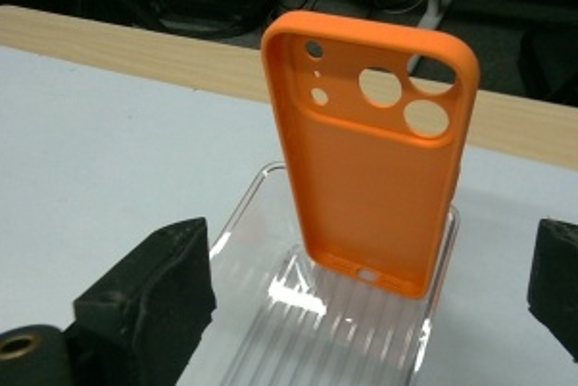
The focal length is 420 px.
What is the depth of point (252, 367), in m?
0.224
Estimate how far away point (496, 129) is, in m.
0.348
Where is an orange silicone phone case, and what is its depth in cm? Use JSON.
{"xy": [371, 162], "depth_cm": 17.9}
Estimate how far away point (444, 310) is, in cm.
23.6
